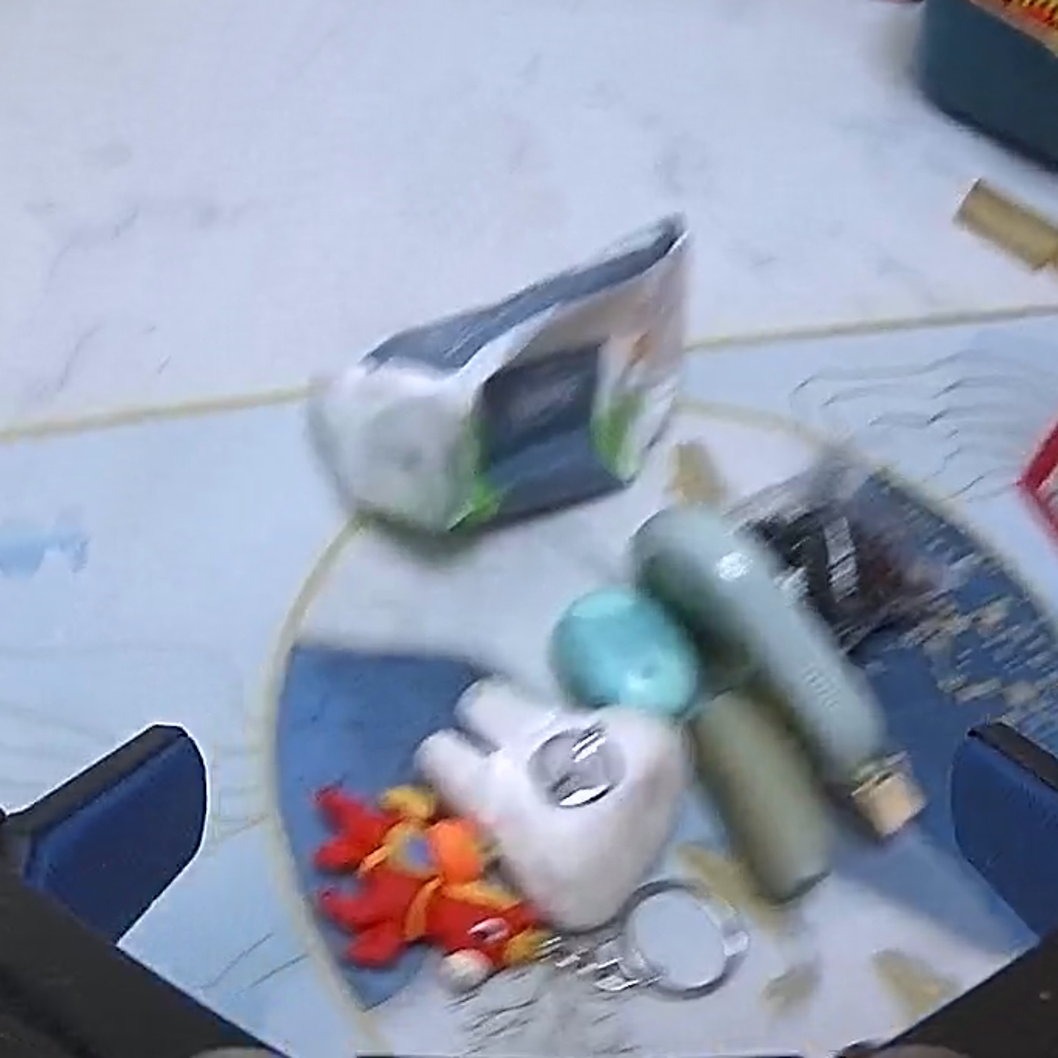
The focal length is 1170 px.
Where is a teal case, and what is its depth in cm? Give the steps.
Position in the image: (625, 652)
Endpoints: (551, 640), (698, 660)
Size in the image = sqrt((698 - 551)^2 + (660 - 640)^2) = 148 px
True size ≈ 3.7 cm
Depth = focal length * true size / size in the image = 1170 * 3.7 / 148 = 29.2 cm
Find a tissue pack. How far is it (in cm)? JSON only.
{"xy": [517, 419], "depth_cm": 31.4}
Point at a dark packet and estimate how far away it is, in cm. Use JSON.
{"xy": [827, 543], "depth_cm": 31.3}
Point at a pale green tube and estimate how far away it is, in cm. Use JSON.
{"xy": [773, 667], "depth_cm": 27.0}
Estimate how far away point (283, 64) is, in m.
0.460
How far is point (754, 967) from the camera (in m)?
0.257
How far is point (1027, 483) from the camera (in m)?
0.390
